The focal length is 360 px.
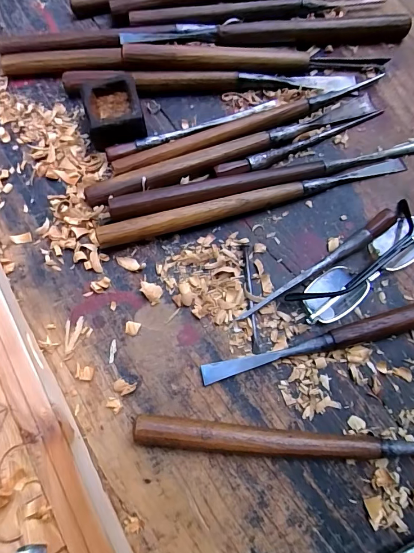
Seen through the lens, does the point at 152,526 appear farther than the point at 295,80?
No

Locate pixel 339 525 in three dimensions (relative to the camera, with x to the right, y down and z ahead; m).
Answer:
(0.085, 0.159, 0.233)

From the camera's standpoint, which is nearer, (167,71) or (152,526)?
(152,526)

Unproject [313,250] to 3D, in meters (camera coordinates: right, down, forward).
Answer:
(0.083, -0.020, 0.284)

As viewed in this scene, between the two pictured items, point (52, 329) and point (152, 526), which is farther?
point (52, 329)

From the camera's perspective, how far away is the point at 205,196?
27.8 cm

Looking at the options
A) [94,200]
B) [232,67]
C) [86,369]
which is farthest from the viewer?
[232,67]

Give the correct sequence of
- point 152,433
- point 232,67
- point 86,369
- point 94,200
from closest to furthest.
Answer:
point 152,433, point 86,369, point 94,200, point 232,67

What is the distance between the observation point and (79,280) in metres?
0.277

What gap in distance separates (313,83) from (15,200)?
0.890 ft

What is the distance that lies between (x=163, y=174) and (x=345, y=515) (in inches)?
10.58

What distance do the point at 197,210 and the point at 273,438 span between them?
0.545 ft

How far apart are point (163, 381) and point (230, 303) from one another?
73mm

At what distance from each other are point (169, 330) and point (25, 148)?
19.9 centimetres

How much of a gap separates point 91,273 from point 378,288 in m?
0.217

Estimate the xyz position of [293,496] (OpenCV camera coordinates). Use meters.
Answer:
(0.057, 0.143, 0.238)

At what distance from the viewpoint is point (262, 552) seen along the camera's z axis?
9.00 inches

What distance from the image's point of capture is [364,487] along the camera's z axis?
9.40 inches

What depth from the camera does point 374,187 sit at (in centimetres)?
29.6

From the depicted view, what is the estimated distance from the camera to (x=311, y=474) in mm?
241

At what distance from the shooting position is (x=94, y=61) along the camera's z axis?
31.8 cm

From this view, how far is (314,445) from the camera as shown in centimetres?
23.3

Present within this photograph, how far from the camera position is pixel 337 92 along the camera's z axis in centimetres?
31.5
